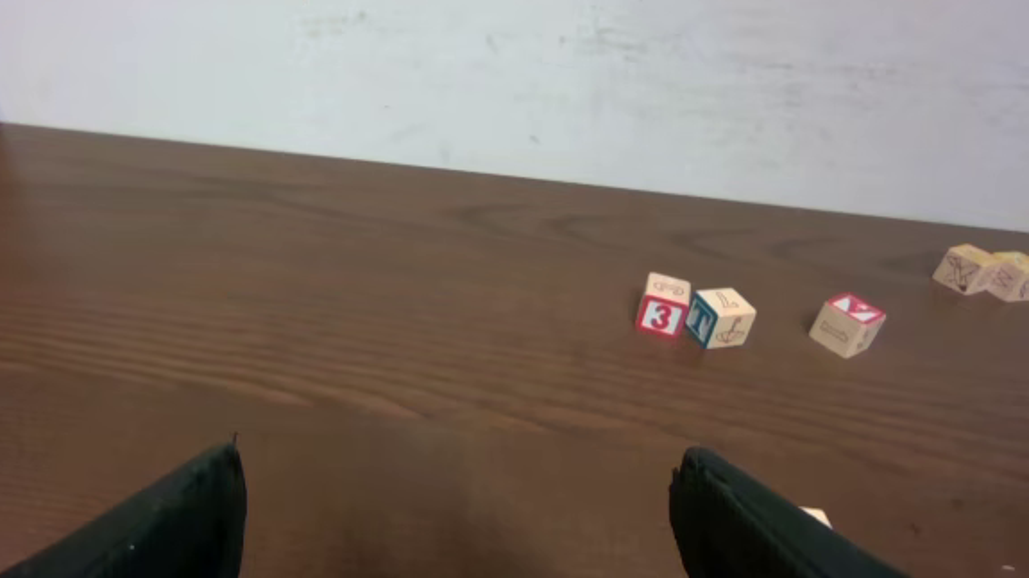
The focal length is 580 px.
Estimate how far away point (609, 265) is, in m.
0.472
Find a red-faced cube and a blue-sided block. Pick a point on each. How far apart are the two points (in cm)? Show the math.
Red-faced cube: at (664, 305), depth: about 38.6 cm
Blue-sided block: at (700, 317), depth: about 38.7 cm
Difference across the image: about 2.6 cm
Depth difference = 38.7 - 38.6 = 0.1 cm
Distance = sqrt(difference across the image^2 + depth difference^2) = sqrt(2.6^2 + 0.1^2) = 2.6 cm
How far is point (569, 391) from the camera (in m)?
0.349
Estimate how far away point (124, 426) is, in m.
0.300
